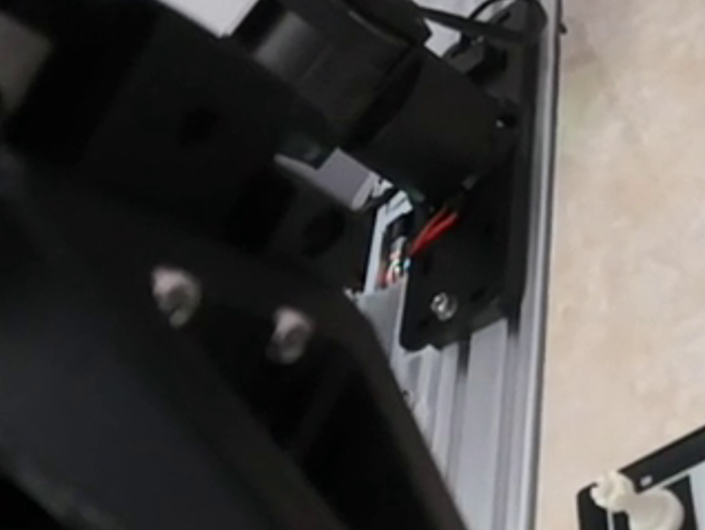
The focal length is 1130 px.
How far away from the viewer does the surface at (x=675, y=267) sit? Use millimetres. 409
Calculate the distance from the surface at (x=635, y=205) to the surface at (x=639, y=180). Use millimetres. 12
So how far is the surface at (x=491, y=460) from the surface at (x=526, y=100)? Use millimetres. 188
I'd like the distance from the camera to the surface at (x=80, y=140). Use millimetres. 126
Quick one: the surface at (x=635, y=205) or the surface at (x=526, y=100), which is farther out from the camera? surface at (x=526, y=100)
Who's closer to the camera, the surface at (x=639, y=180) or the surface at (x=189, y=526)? surface at (x=189, y=526)
